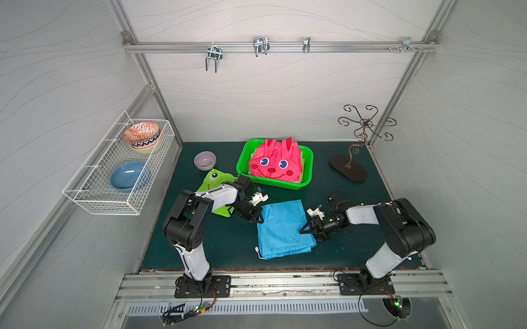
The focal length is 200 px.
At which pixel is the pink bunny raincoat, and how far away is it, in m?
(282, 160), 1.036 m
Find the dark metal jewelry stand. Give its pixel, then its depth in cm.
(342, 166), 110.6 cm
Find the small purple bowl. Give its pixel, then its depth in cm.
(204, 161), 110.6 cm
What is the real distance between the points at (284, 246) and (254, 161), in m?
0.449
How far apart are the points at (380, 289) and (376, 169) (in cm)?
60.3
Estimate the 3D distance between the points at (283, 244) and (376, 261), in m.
0.348
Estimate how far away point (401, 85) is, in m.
0.957
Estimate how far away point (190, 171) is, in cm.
110.3
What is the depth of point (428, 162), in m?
0.834
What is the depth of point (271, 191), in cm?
100.6
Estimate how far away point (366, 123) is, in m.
0.871
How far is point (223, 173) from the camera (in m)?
1.076
